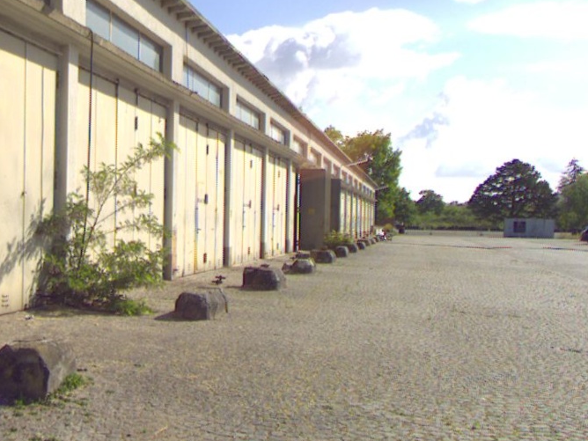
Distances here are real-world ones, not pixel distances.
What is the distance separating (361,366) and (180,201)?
11.4m

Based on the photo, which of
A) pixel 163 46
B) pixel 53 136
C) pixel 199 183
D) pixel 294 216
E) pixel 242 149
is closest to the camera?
pixel 53 136

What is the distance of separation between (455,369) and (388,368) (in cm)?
70

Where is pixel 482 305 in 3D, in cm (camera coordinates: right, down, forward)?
(315, 143, 1656)

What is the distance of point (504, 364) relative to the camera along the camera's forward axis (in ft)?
31.9

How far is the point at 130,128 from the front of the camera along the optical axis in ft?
52.2

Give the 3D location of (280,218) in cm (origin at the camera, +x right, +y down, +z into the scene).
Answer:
(-60, -7, 3433)

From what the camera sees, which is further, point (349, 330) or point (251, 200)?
point (251, 200)

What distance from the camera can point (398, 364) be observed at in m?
8.81

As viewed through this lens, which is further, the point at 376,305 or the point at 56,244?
the point at 376,305

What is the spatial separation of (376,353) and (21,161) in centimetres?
511

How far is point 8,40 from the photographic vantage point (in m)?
10.8

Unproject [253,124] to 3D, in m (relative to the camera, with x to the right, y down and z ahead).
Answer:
(-1.20, -2.67, 25.81)

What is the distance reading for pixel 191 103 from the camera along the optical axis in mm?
19817

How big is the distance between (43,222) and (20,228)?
730mm

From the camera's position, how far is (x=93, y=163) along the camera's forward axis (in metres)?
14.0

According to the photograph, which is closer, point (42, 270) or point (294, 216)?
point (42, 270)

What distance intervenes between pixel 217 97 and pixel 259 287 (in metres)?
8.23

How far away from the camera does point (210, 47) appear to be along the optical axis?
21575mm

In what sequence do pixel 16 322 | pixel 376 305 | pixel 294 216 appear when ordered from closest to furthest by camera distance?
pixel 16 322
pixel 376 305
pixel 294 216

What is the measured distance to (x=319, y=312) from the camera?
13.3 meters

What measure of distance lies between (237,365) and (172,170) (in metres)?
10.8

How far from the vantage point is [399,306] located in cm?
1510
